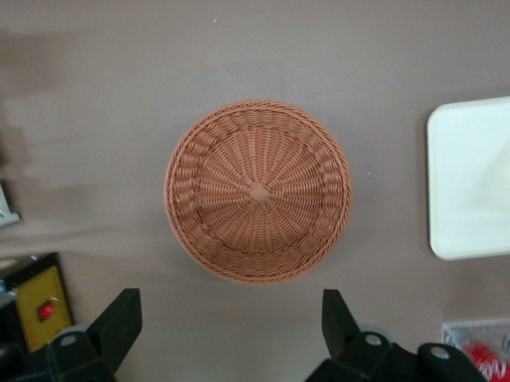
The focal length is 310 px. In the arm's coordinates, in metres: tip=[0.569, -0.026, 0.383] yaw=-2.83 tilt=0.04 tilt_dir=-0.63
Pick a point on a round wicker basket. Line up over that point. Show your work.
Round wicker basket: pixel (257, 182)
Where the gripper would land: (254, 197)
Error right in the image ≈ 0.006 m
Error up in the image ≈ 0.025 m
Image right, in the arm's axes = (cos(yaw), sin(yaw)) = (cos(-2.83), sin(-2.83)) = (-0.952, -0.307)
Image up, in the arm's axes = (-sin(yaw), cos(yaw)) = (0.307, -0.952)
Move = error right × image right + error up × image up = 0.006 × (-0.952, -0.307) + 0.025 × (0.307, -0.952) = (0.002, -0.026) m
Target = tip + move = (0.569, -0.026) + (0.002, -0.026) = (0.571, -0.052) m
Length of the move = √(0.002² + (-0.026)²) = 0.026 m
Lined up before moving (within 0.02 m)? 0.026 ≥ 0.02, so no
